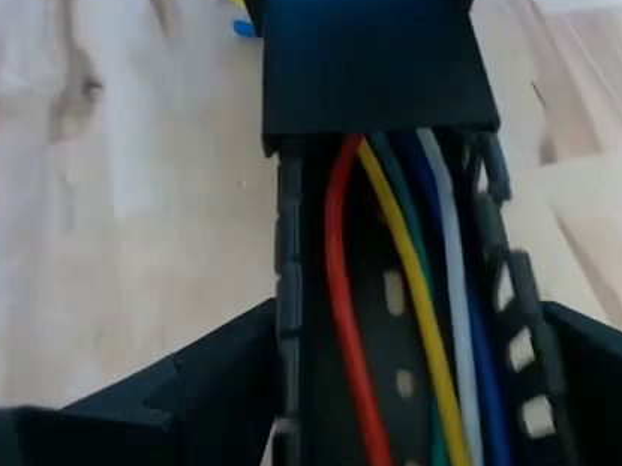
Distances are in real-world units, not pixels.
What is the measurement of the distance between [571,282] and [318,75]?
0.312 ft

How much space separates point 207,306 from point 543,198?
4.33 inches

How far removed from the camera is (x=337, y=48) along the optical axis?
0.11 meters

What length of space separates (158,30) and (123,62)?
20 millimetres

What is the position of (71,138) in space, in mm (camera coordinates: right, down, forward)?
(-76, -30, 165)

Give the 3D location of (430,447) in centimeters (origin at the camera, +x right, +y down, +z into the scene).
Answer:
(2.8, 4.9, 10.8)

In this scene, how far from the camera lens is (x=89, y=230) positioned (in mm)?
149

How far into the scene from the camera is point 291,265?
0.09 metres

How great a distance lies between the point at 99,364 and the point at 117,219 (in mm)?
43

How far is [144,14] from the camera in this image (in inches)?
7.69

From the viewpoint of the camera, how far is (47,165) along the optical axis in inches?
6.30

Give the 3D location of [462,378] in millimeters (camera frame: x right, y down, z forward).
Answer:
(34, 33, 105)

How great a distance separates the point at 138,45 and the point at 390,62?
0.11 m

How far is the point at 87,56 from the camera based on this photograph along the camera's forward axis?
0.603ft

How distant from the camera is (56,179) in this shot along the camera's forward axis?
0.16 metres

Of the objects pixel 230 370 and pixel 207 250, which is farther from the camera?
pixel 207 250

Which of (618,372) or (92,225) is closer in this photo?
(618,372)

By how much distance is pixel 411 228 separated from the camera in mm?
124

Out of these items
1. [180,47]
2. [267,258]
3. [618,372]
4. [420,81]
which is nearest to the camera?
[618,372]

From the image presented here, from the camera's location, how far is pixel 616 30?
193 millimetres

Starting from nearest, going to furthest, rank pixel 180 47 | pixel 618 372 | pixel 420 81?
pixel 618 372 → pixel 420 81 → pixel 180 47

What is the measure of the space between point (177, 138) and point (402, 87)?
0.09 metres

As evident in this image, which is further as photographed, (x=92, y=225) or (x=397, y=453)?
(x=92, y=225)
